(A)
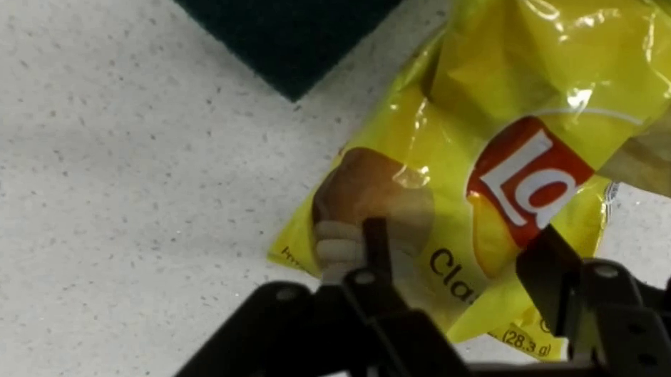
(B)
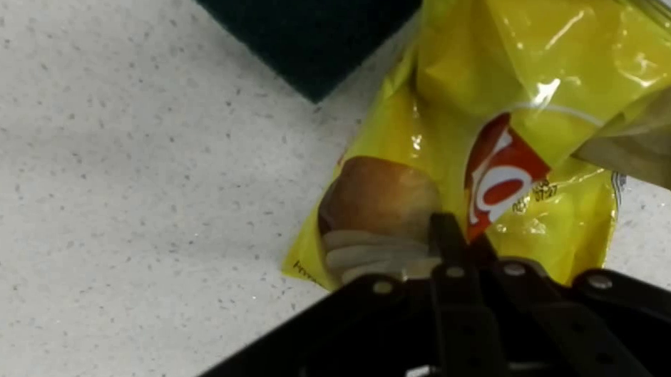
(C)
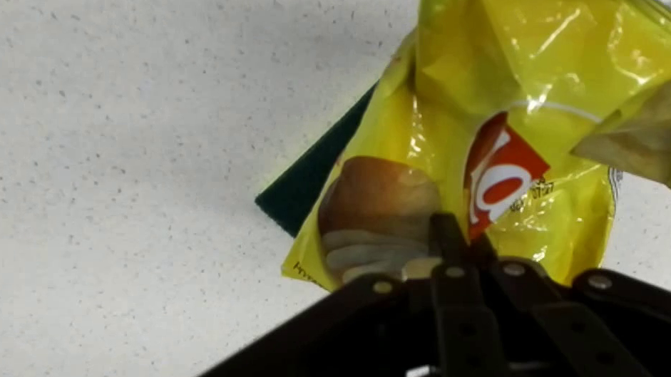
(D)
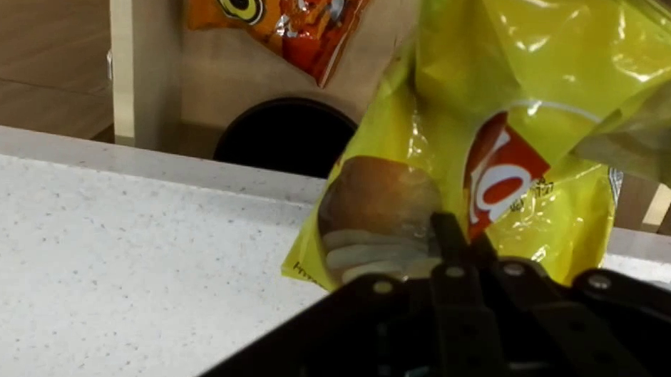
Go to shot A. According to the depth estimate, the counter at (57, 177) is 21.8cm from the camera.
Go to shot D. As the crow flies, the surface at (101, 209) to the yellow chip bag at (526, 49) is 24.3cm.
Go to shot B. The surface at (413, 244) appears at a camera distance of 16.1cm.
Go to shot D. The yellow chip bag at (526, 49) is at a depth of 13.2cm.
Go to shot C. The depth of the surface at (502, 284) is 12.1cm.
